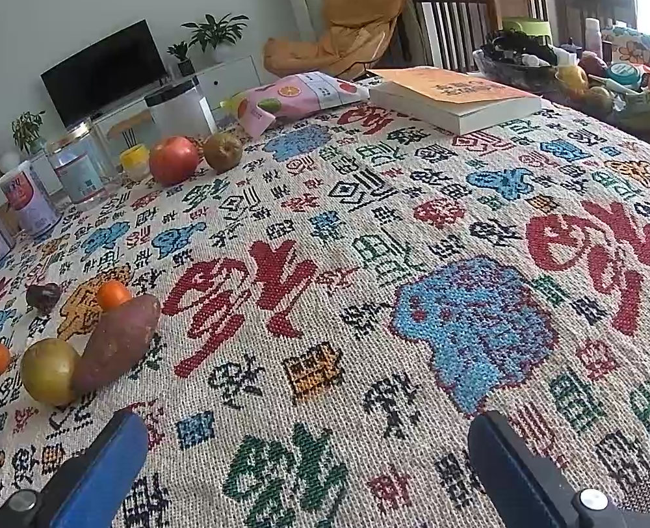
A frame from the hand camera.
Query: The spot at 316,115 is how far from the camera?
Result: ~581 mm.
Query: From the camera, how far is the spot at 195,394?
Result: ~222 mm.
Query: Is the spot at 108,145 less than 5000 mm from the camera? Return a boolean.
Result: True
